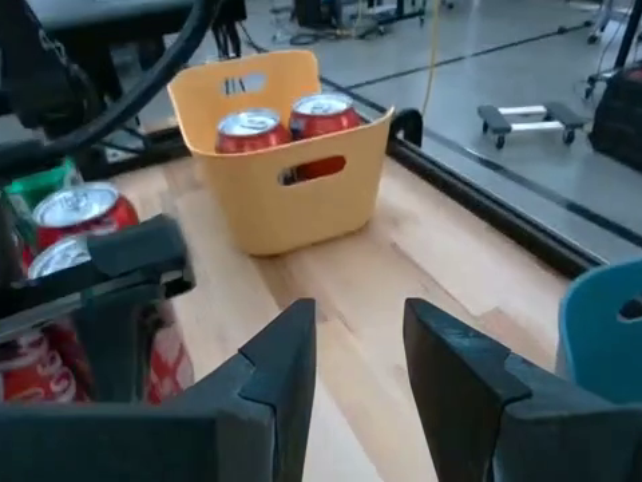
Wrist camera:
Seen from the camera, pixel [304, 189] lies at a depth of 14.8 inches.
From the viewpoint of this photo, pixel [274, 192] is 14.5 inches away.
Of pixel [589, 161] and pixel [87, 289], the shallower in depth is pixel [87, 289].
